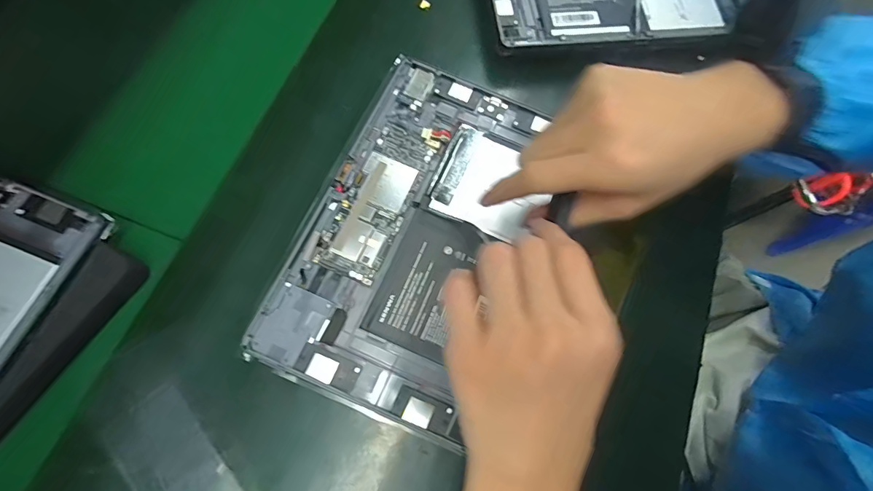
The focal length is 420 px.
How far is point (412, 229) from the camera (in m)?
0.293
